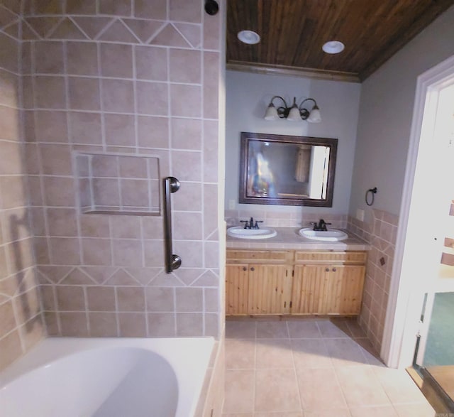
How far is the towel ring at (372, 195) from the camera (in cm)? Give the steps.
Opposite edges: (374, 186), (368, 206)
Physical span ≈ 18.2 cm
Span in the image = sqrt((374 - 368)^2 + (206 - 186)^2) = 21 px
Focal length ≈ 200 px
Distance from the camera = focal length * physical span / span in the image = 200 * 18.2 / 21 = 173.3 cm
